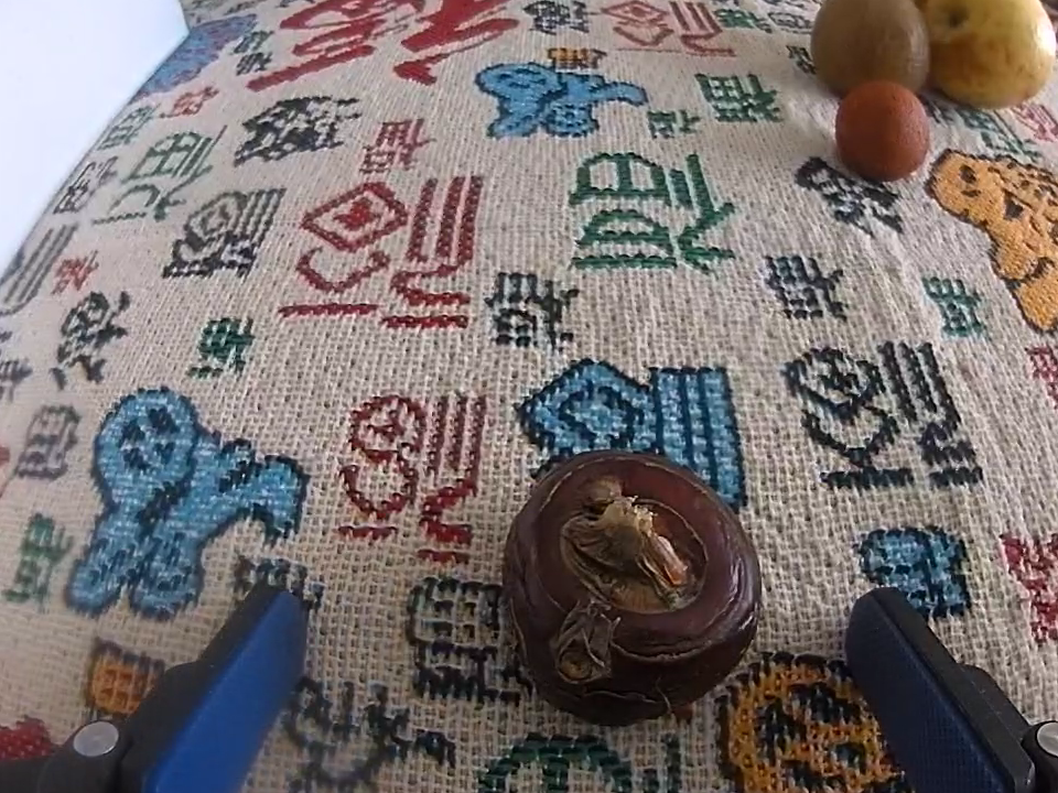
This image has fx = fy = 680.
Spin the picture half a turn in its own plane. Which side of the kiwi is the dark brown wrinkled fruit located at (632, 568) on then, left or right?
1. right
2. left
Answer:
1. right
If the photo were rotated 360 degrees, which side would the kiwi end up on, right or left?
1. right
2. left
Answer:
1. right
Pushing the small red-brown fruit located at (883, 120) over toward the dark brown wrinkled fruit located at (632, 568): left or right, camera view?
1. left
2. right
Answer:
1. left
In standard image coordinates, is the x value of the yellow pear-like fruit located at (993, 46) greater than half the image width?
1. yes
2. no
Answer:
1. yes
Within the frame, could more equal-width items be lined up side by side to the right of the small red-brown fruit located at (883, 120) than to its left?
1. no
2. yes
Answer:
1. no
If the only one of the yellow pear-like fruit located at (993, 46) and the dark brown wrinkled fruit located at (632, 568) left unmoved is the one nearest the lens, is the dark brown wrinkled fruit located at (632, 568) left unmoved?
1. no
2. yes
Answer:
2. yes
